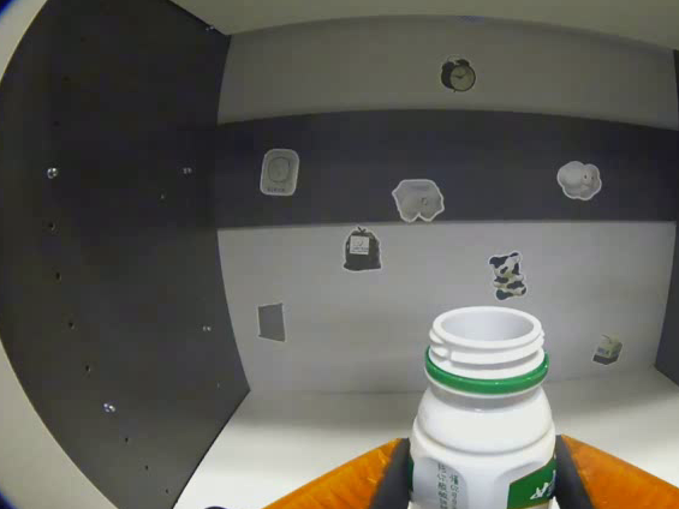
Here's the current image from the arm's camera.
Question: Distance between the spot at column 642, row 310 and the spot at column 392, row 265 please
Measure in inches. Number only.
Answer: 10.8

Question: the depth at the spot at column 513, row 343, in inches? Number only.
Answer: 3.5

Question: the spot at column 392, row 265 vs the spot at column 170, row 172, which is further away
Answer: spot at column 392, row 265

